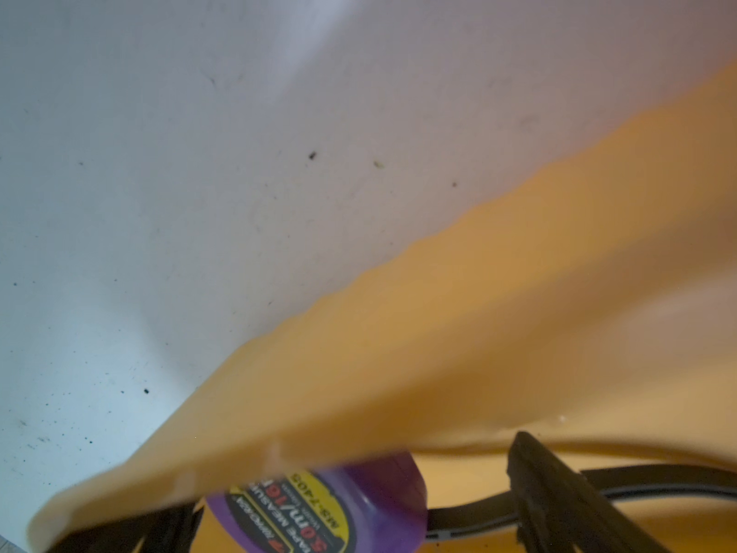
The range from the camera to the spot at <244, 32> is 7 cm.
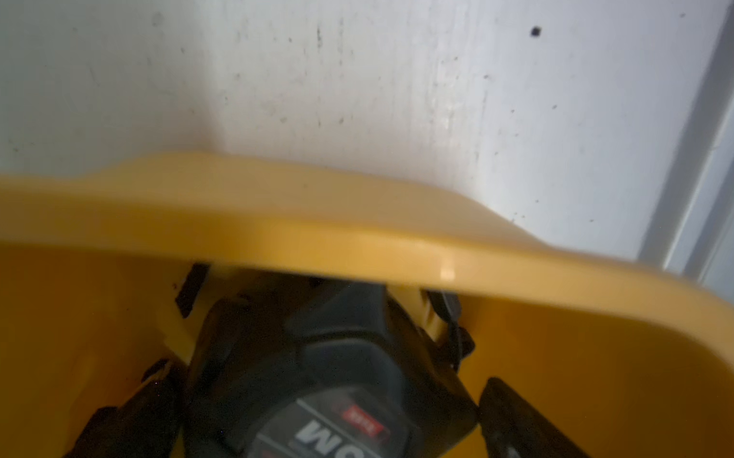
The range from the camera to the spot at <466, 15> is 9 cm.
